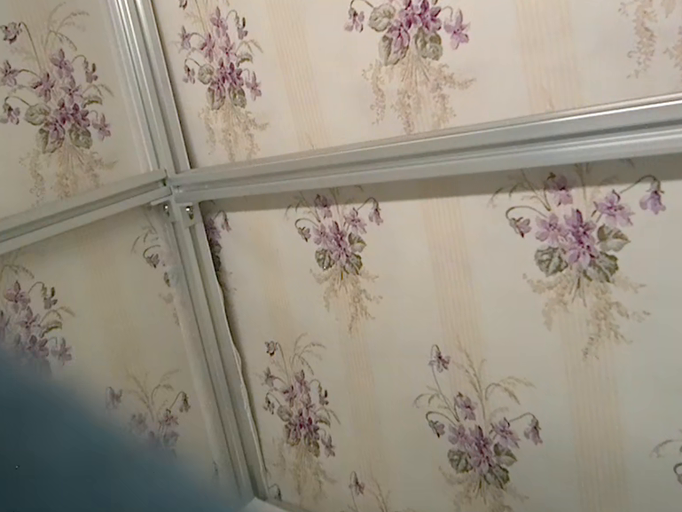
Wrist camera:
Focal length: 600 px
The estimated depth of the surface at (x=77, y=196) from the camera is 58.9 centimeters.
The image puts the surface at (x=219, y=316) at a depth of 74.0 centimeters.
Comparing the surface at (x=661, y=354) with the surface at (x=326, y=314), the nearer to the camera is the surface at (x=661, y=354).
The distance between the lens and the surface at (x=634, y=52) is 40.9 centimeters.
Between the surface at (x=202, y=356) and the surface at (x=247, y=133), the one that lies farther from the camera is the surface at (x=202, y=356).
